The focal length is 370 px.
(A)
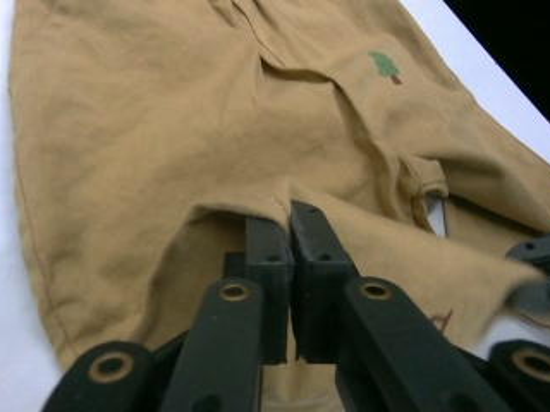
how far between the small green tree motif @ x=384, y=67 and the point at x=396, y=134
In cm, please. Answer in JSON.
{"value_cm": 5.8}
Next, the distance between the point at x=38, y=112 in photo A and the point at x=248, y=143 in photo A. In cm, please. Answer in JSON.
{"value_cm": 9.3}
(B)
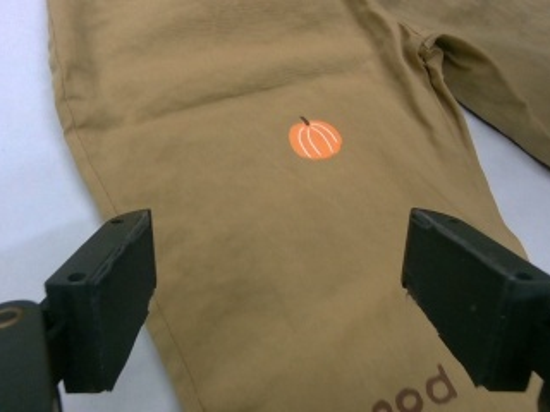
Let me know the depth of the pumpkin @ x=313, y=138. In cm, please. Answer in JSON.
{"value_cm": 18.6}
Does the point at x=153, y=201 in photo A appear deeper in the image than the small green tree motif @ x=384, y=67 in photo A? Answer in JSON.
{"value": false}
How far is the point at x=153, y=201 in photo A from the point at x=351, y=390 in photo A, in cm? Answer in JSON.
{"value_cm": 11.5}
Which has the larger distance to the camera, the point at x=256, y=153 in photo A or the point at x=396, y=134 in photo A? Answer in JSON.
{"value": "point at x=396, y=134 in photo A"}
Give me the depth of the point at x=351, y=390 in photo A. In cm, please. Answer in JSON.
{"value_cm": 6.9}
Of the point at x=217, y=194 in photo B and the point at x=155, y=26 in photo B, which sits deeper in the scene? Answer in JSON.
{"value": "point at x=155, y=26 in photo B"}
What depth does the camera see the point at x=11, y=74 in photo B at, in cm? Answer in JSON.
{"value_cm": 16.1}
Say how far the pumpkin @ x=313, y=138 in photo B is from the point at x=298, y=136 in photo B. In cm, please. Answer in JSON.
{"value_cm": 0.8}
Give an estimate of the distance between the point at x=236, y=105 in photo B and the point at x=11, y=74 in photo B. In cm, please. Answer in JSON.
{"value_cm": 10.5}
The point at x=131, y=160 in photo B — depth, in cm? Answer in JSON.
{"value_cm": 15.7}
